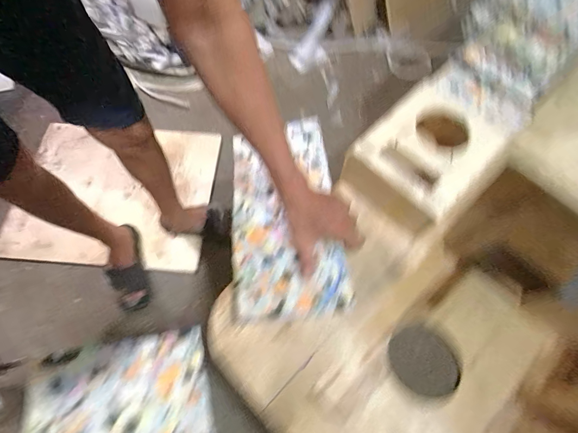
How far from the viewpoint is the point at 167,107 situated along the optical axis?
124.2cm

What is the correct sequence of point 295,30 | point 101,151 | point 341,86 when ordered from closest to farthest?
1. point 101,151
2. point 341,86
3. point 295,30

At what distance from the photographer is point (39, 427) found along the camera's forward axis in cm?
27.9

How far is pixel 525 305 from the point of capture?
88.9 centimetres

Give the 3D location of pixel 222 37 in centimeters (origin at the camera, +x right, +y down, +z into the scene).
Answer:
(-6.7, -18.1, 31.0)

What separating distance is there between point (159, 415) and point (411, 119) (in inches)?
20.59

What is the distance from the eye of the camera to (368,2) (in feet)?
4.275

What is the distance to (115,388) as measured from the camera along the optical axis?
324mm

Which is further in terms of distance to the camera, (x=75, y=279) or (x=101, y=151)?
(x=101, y=151)

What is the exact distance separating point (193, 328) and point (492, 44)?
28.41 inches

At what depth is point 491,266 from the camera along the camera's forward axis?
2.992 feet

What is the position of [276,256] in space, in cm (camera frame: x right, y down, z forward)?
(-2.0, 6.1, 47.2)

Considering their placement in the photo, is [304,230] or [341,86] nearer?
[304,230]

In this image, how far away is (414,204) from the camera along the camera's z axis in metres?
0.448

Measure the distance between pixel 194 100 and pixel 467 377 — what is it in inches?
55.93

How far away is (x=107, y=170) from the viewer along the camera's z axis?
1.068 metres

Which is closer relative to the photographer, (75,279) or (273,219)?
(273,219)

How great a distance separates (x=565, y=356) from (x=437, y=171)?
0.802 metres

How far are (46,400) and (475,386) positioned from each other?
1201 mm

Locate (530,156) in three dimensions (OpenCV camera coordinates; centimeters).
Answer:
(50.9, -12.7, 64.8)

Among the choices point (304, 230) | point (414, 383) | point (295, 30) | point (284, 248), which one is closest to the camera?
point (304, 230)

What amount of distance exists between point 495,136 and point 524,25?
0.244 meters

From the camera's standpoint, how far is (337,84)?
126.3cm
